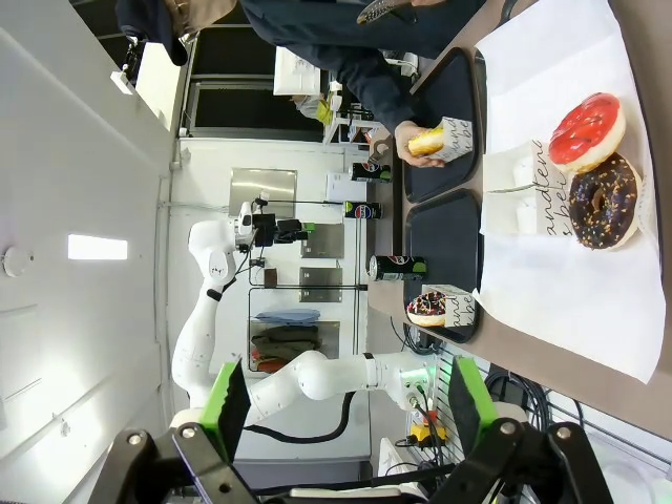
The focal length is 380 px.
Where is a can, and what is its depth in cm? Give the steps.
Location: (383, 267)
Opposite edges: (369, 267), (426, 267)
Span in pixels = 426 - 369 = 57 px
True span: about 12.4 cm
Depth = focal length * true span / span in pixels = 380 * 12.4 / 57 = 82.7 cm
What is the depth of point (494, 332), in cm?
53.0
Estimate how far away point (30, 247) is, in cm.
196.4
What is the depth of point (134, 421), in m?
3.158
